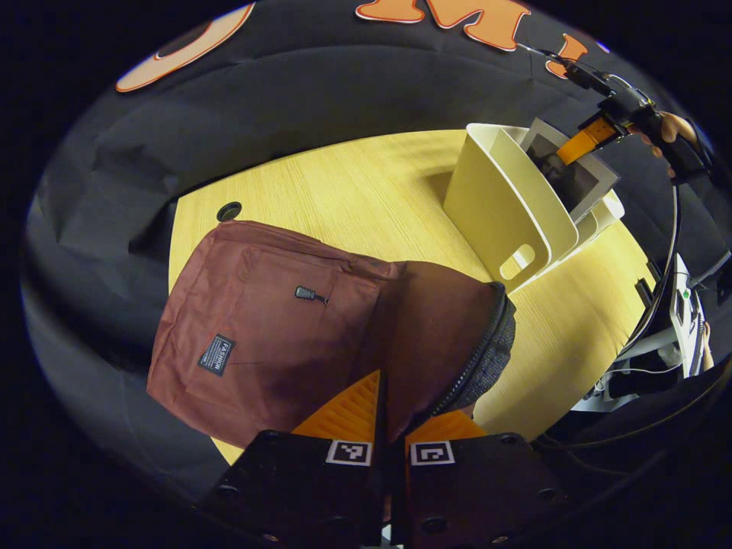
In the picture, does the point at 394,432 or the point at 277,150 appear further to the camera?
the point at 277,150

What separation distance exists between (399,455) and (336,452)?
23 mm

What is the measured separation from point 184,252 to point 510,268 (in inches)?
23.58

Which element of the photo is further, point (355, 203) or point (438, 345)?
point (355, 203)

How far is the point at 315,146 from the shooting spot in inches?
19.76

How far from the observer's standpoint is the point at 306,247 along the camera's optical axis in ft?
0.924

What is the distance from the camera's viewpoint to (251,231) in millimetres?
275

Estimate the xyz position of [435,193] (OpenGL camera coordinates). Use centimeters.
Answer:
(13.9, 18.9, -45.6)

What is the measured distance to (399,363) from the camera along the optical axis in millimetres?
131

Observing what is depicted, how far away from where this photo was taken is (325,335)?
0.258m

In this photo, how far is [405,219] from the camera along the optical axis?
0.420 m

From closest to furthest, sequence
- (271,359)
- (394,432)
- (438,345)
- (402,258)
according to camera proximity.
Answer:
(394,432) < (438,345) < (271,359) < (402,258)

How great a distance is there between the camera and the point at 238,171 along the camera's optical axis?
470mm

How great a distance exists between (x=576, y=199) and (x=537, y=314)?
230 mm

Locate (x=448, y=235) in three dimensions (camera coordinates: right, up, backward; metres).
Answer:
(0.145, 0.079, -0.406)

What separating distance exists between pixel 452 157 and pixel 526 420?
2.150 feet

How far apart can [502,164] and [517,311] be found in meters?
0.288

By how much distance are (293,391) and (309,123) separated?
1.773ft

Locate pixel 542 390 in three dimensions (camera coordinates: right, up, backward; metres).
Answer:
(0.284, -0.216, -0.276)

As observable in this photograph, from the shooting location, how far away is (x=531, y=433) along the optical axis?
0.794 feet

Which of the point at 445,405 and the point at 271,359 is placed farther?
the point at 271,359

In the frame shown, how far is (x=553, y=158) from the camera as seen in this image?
252 millimetres

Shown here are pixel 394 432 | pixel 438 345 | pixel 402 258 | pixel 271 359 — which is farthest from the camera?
pixel 402 258
